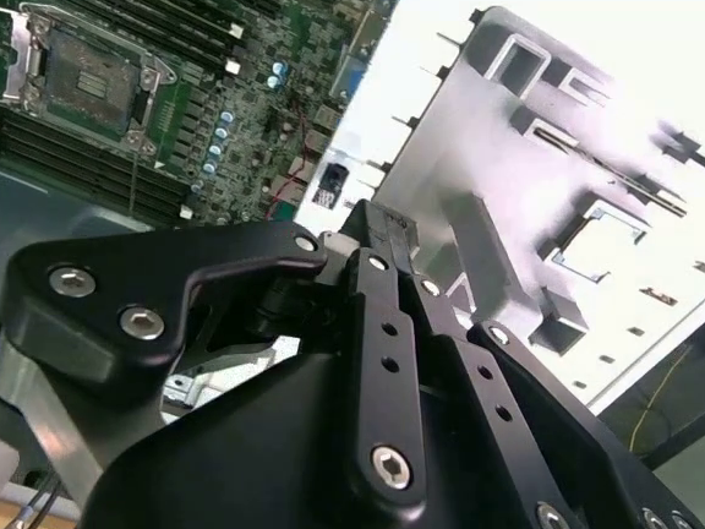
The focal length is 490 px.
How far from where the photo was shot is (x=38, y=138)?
1.113 feet

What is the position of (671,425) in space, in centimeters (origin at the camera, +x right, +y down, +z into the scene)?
(112.6, 56.8, 173.9)

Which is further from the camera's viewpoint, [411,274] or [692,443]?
[692,443]

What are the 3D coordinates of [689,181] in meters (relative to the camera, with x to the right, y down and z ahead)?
(0.254, -0.063, 0.367)

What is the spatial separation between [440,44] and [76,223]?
0.288 m

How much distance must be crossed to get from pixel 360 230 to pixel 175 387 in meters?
0.174

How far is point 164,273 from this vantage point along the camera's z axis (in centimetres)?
8.2

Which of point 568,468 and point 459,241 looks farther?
point 459,241

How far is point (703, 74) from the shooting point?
0.330 meters

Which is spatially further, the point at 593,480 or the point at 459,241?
the point at 459,241

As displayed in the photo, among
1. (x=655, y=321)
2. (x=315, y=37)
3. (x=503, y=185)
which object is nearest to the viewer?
(x=315, y=37)

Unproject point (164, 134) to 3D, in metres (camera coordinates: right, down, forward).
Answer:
(-0.134, -0.093, 0.340)

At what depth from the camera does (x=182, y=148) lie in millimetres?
338

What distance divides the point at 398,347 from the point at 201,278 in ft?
0.125

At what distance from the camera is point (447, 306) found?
0.409 feet

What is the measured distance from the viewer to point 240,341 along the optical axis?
0.356ft

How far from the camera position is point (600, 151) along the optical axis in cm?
35.6

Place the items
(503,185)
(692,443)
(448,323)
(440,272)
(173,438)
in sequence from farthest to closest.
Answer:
(692,443)
(440,272)
(503,185)
(448,323)
(173,438)

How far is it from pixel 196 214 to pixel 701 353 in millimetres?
1703

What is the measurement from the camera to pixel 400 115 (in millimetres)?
350

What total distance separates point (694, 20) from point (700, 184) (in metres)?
0.120

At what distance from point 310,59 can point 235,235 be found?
24.5cm

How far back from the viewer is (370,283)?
11.1cm
